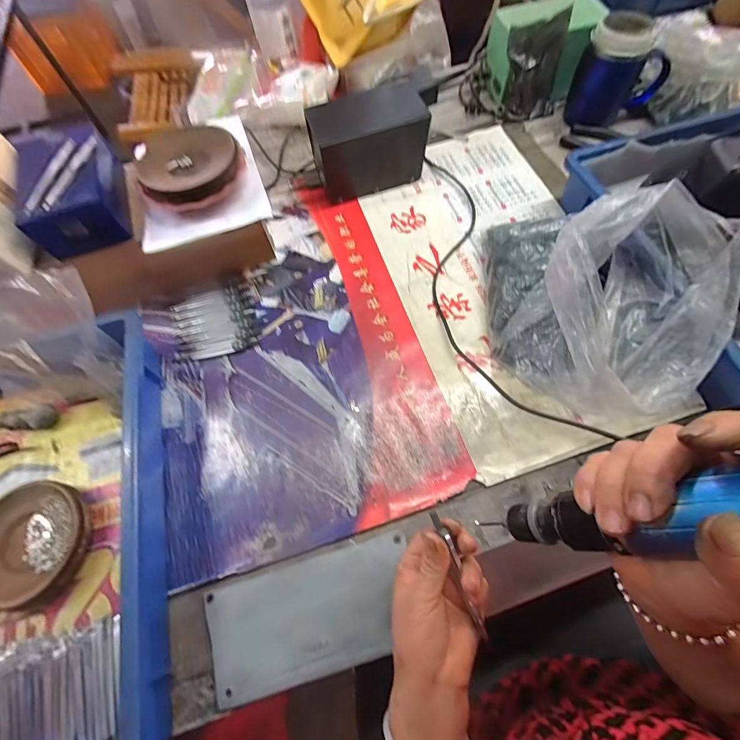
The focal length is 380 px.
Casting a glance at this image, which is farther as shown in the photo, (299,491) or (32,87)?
(32,87)

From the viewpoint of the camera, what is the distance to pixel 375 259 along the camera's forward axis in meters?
0.54

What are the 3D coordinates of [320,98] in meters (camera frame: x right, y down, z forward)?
(-0.080, -0.441, 0.604)

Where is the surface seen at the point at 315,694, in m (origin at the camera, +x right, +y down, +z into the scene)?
(-0.122, 0.723, 0.844)

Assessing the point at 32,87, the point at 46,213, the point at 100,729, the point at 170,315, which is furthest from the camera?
the point at 32,87

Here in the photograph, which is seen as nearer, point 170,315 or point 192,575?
point 192,575

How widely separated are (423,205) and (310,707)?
1049 mm

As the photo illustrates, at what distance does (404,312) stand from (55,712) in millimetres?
502

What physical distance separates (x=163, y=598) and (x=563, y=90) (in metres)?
0.88

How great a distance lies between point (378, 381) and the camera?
46.0 cm

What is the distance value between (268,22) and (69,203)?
22.04 inches

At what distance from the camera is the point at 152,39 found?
184.0 centimetres

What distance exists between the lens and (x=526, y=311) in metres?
0.42

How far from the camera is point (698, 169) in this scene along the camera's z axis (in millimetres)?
422

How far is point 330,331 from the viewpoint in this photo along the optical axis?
493 mm

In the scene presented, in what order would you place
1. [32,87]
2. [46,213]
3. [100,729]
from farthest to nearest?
[32,87] → [46,213] → [100,729]

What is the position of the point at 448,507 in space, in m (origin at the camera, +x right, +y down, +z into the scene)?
(0.082, 0.143, 0.392)

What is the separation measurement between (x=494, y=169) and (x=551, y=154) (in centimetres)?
9.2

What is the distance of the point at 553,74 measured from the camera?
0.58 metres

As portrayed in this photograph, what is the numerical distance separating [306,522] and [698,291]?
0.46 metres

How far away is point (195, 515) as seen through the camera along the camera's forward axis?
0.41m

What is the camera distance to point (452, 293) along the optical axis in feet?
1.66
